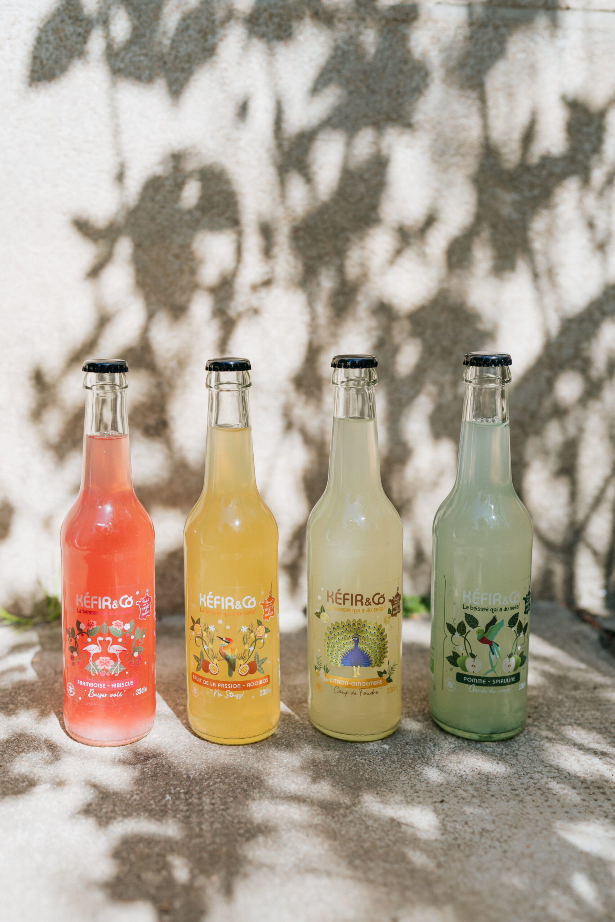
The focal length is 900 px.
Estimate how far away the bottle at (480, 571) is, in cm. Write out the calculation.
Endpoints: (488, 352), (475, 739)
Actual size ≈ 24.5 cm
Apparent size = √((488 − 475)² + (739 − 352)²) = 387 px
Depth = focal length × actual size ÷ apparent size = 900 × 24.5 ÷ 387 = 57.0 cm
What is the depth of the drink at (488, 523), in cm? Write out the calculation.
Endpoints: (486, 352), (479, 740)
Actual size ≈ 24.6 cm
Apparent size = √((486 − 479)² + (740 − 352)²) = 388 px
Depth = focal length × actual size ÷ apparent size = 900 × 24.6 ÷ 388 = 57.1 cm
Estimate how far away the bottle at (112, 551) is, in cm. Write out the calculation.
Endpoints: (107, 361), (107, 747)
Actual size ≈ 24.7 cm
Apparent size = 747 − 361 = 386 px
Depth = focal length × actual size ÷ apparent size = 900 × 24.7 ÷ 386 = 57.6 cm
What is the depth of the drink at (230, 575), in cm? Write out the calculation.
Endpoints: (225, 357), (234, 745)
Actual size ≈ 24.8 cm
Apparent size = √((234 − 225)² + (745 − 357)²) = 388 px
Depth = focal length × actual size ÷ apparent size = 900 × 24.8 ÷ 388 = 57.5 cm
